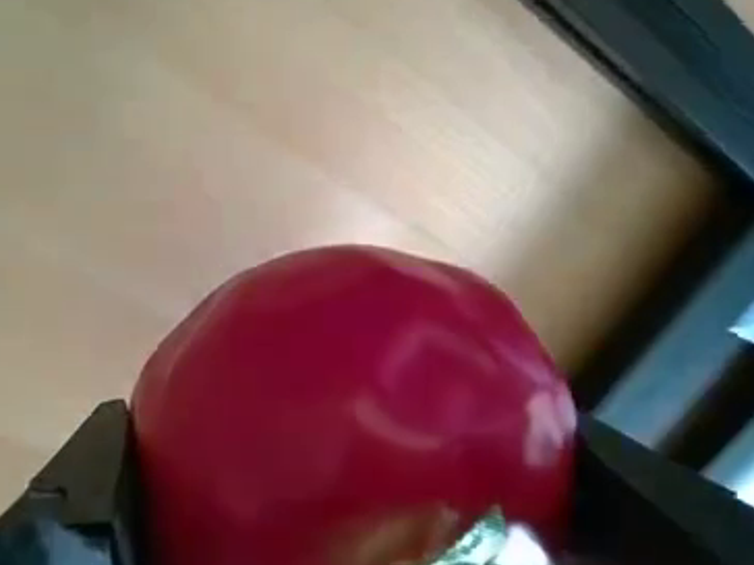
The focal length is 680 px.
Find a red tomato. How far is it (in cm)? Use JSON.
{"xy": [357, 414], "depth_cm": 7.5}
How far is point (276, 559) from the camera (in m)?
0.075
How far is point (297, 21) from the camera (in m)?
0.142
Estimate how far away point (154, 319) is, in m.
0.166
